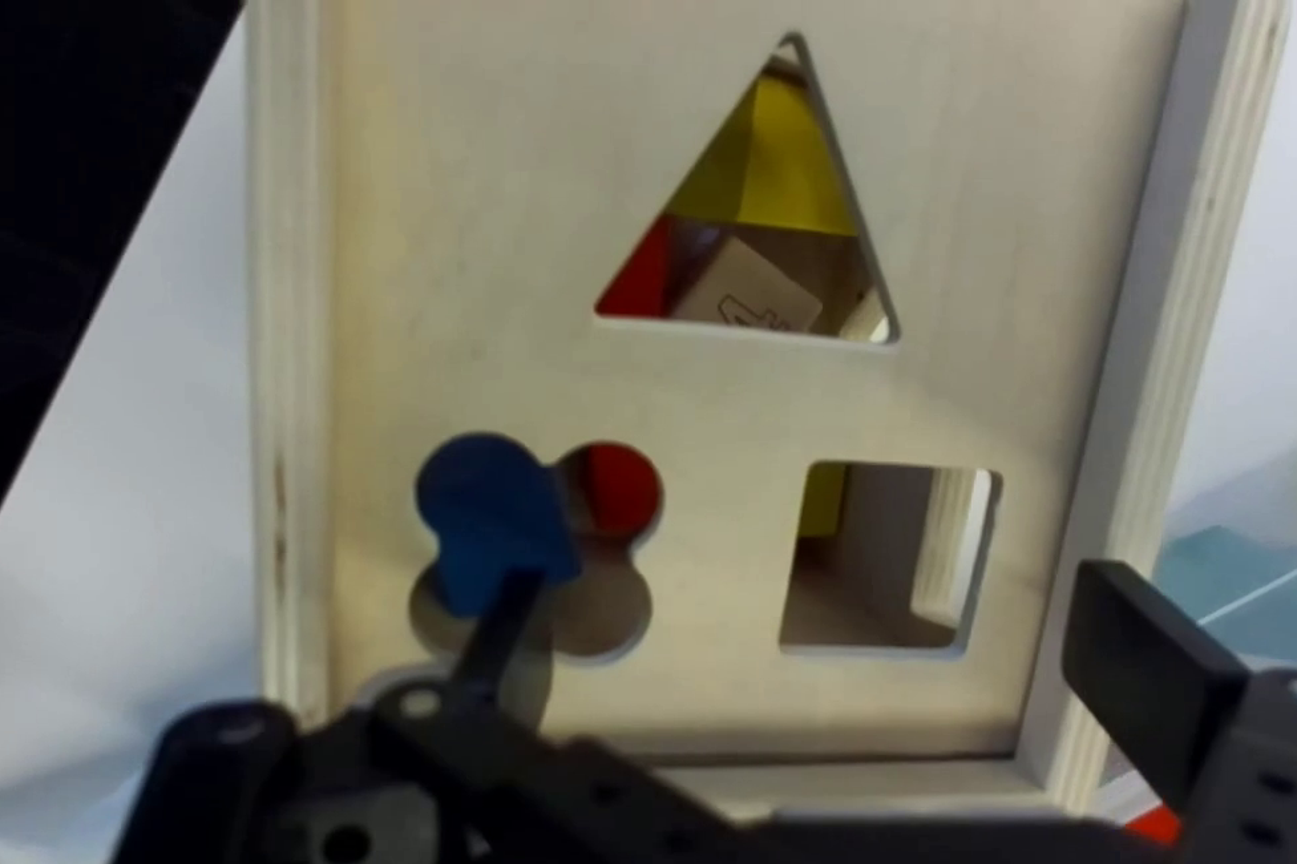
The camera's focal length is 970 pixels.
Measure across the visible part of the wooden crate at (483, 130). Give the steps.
Real span: about 14.2 cm
Edges: (255, 406), (1187, 406)
Span in pixels = 1187 - 255 = 932 px
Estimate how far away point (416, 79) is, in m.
0.130
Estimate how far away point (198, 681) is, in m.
0.280
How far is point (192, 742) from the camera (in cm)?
10.4
